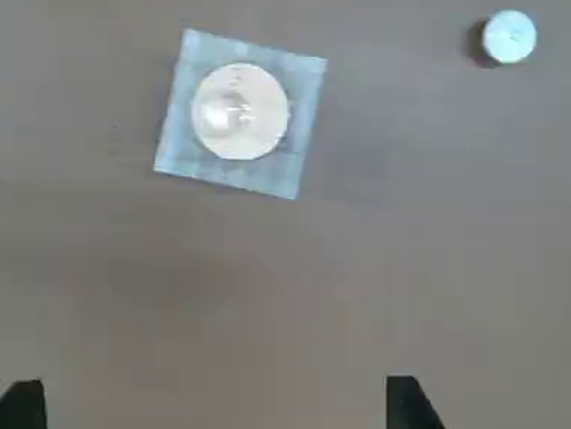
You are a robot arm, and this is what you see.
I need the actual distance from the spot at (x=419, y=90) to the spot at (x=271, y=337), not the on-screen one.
31.5 cm.

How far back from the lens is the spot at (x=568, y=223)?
64.5 cm.

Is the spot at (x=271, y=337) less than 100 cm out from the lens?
Yes.

